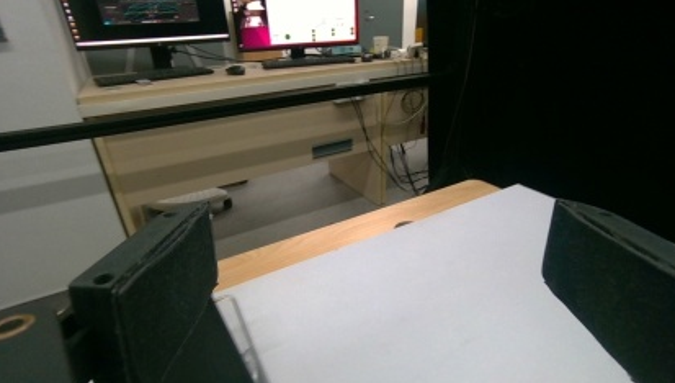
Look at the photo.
### Between the desk located at (239,136) and pixel (259,267), how far is it?
A. 0.18 m
B. 1.04 m
C. 0.58 m
D. 0.32 m
B

### Let me know the depth of the desk located at (239,136).
A. 0.79 m
B. 0.24 m
C. 1.45 m
D. 0.43 m
C

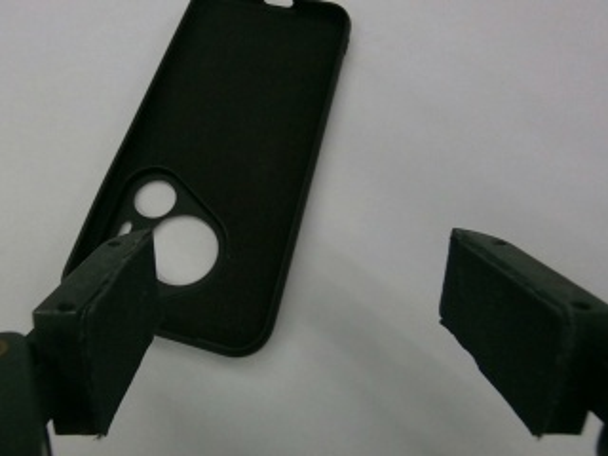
### Between pixel (215,217) and pixel (196,405), how far is it?
A. 0.04 m
B. 0.07 m
C. 0.02 m
D. 0.01 m
B

### Let me know the depth of the case located at (244,171).
A. 0.08 m
B. 0.26 m
C. 0.17 m
D. 0.12 m
C

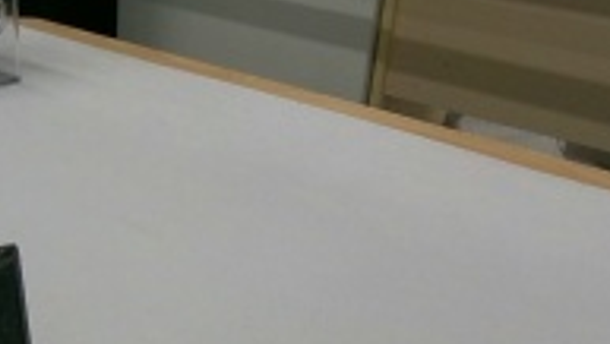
### Between pixel (105,93) and pixel (64,310), how far is it?
A. 0.11 m
B. 0.17 m
C. 0.42 m
D. 0.27 m
D

### Let me know the depth of pixel (64,310).
A. 0.09 m
B. 0.15 m
C. 0.42 m
D. 0.25 m
D

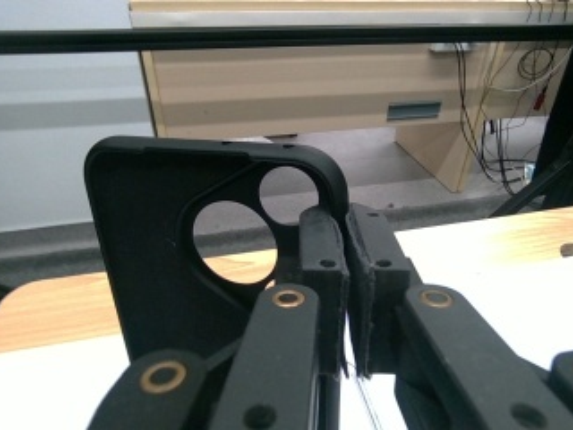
### Between the black phone case located at (160,269) and the wooden cabinet located at (321,81), how far is it?
A. 2.06 m
B. 1.26 m
B

### Let me know the depth of the black phone case located at (160,269).
A. 0.19 m
B. 0.13 m
B

